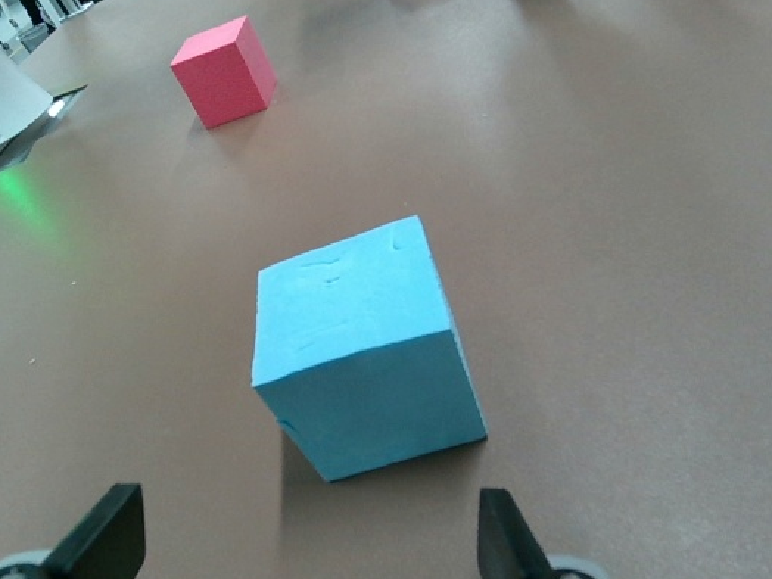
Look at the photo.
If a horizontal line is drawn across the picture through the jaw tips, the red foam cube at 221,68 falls above it.
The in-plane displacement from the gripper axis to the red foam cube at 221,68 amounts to 9.1 centimetres left and 20.3 centimetres up.
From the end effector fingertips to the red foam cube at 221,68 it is 38.4 centimetres.
